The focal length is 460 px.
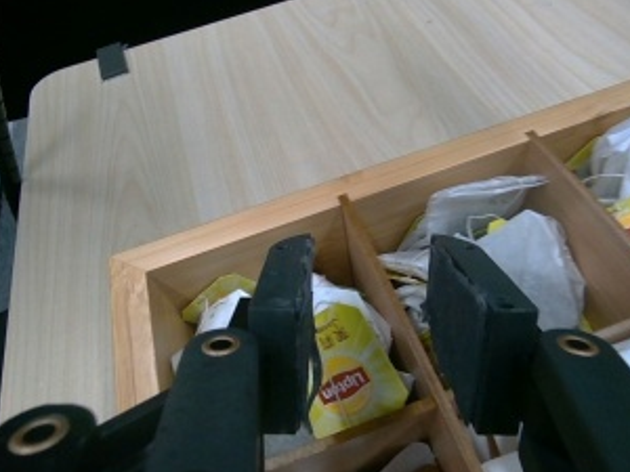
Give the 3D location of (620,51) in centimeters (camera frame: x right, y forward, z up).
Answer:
(19.7, 28.6, 11.9)

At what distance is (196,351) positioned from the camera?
0.068 m

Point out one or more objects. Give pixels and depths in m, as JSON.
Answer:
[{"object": "yellow tea bag", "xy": [349, 372], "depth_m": 0.118}]

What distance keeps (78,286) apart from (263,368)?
20.5cm

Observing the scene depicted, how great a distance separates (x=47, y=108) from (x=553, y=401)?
380 millimetres

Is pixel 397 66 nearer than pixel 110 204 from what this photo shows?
No

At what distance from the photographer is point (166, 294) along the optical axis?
0.511ft

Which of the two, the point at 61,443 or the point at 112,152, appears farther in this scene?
the point at 112,152

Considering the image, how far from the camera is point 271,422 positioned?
7.4 centimetres

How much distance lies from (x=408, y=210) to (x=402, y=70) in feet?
0.588

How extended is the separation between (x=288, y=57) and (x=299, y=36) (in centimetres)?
2.7

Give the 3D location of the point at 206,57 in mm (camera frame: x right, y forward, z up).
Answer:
(-82, 350, 135)

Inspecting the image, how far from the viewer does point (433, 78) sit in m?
0.297

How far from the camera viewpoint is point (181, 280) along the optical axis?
155 mm

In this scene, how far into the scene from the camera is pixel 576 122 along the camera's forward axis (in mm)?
155

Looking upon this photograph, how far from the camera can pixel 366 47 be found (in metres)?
0.328

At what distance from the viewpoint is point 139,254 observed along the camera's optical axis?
0.151 metres

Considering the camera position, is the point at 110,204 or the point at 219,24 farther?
the point at 219,24
